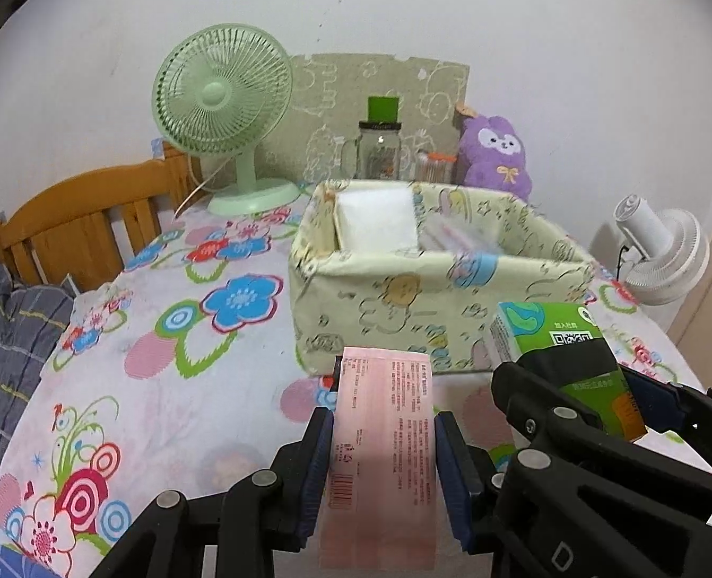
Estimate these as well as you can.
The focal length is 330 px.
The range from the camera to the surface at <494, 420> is 190 mm.
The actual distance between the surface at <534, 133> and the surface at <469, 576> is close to 774 mm.
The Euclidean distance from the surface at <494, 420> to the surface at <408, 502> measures 124 mm.
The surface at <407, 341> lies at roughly 202 mm from the camera.
